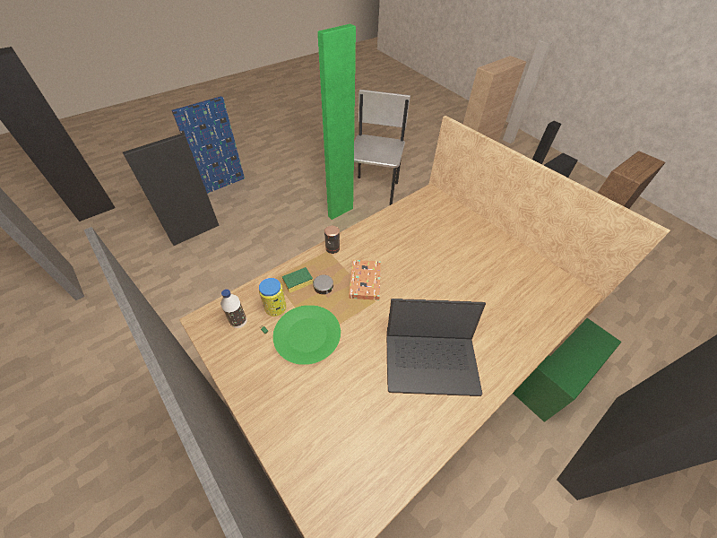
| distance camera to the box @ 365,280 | 149 centimeters |
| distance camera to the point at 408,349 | 131 centimeters |
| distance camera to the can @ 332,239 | 155 centimeters |
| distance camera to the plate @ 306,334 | 134 centimeters |
